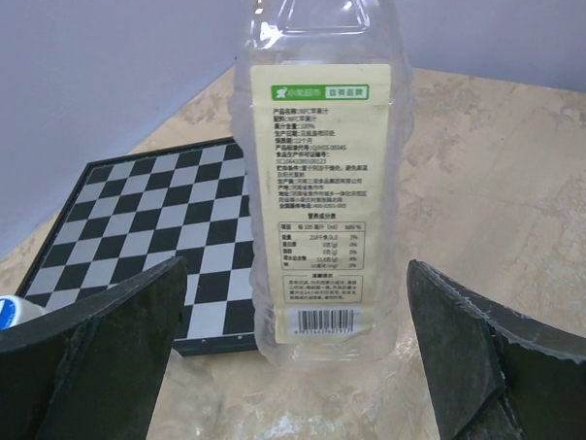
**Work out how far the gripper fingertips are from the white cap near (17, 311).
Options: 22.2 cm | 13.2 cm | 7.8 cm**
13.2 cm

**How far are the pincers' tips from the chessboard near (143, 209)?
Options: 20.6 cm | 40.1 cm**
40.1 cm

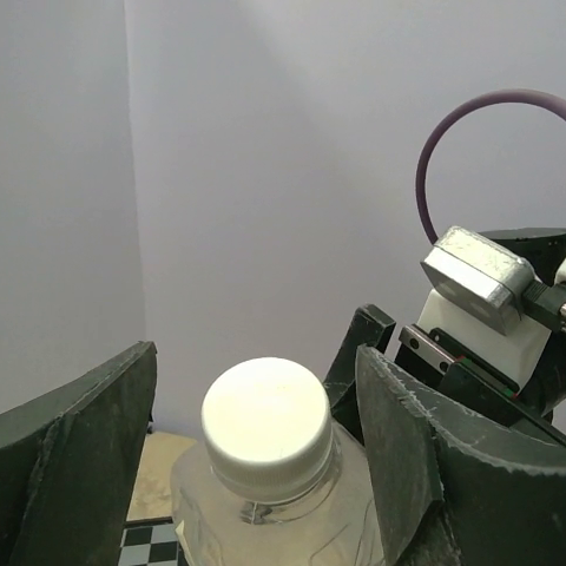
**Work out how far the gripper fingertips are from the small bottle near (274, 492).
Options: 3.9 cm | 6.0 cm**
3.9 cm

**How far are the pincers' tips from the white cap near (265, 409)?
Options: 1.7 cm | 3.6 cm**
1.7 cm

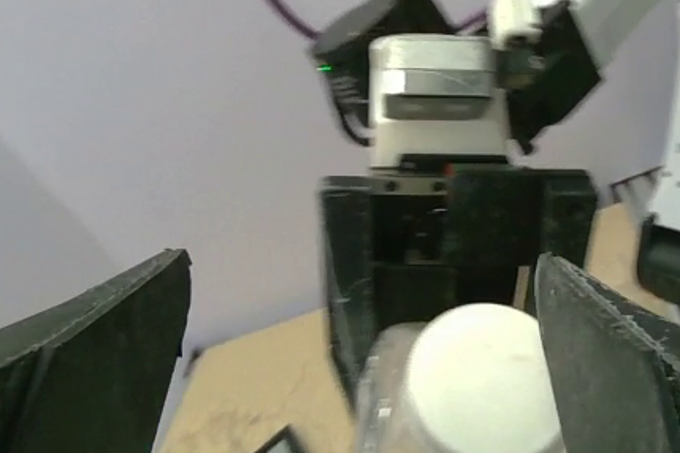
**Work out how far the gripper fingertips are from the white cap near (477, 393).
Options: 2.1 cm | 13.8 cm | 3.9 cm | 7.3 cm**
3.9 cm

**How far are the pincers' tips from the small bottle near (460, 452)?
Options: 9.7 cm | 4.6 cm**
4.6 cm

